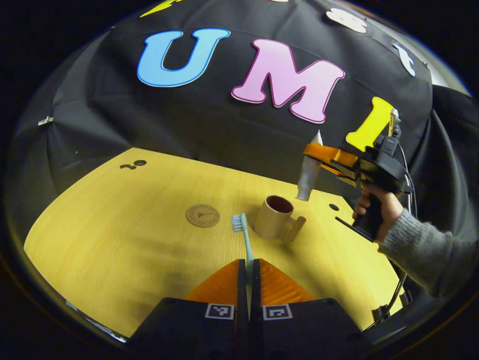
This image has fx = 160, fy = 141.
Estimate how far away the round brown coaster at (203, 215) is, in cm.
43.3
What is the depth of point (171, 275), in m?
0.244
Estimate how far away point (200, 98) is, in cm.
47.8
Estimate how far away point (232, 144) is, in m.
0.628
